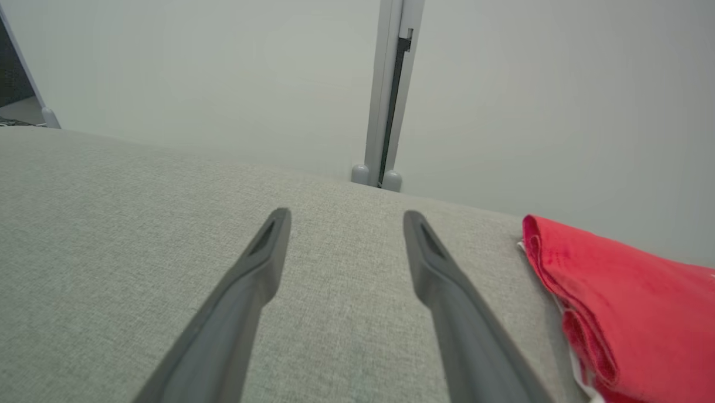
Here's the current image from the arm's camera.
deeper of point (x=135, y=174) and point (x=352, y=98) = point (x=352, y=98)
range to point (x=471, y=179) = 56.9 cm
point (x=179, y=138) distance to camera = 71.0 cm
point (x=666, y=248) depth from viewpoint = 53.1 cm
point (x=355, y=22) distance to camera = 47.2 cm
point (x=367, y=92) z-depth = 53.0 cm
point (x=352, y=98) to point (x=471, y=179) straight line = 27.8 cm
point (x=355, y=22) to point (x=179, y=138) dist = 52.6 cm
